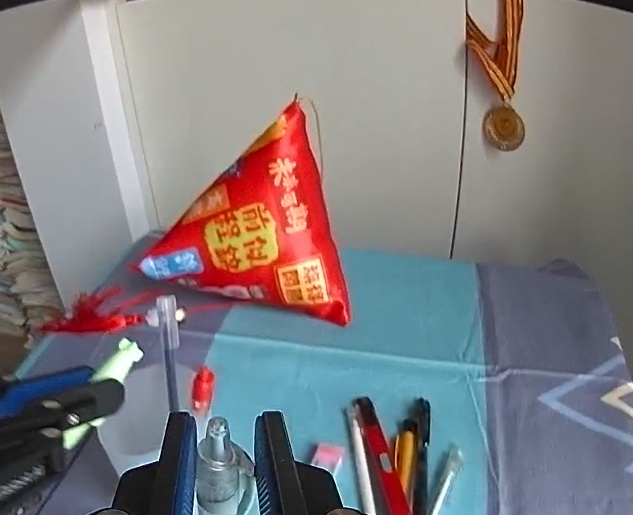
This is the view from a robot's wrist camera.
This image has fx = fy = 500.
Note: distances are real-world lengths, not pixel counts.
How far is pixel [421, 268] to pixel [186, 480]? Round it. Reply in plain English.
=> The segment joining pixel [421, 268] and pixel [186, 480] has a length of 48 cm.
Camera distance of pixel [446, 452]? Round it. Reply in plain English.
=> Pixel [446, 452] appears at a camera distance of 35 cm.
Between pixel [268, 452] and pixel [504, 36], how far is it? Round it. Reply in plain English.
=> The direct distance between pixel [504, 36] and pixel [268, 452] works out to 65 cm.
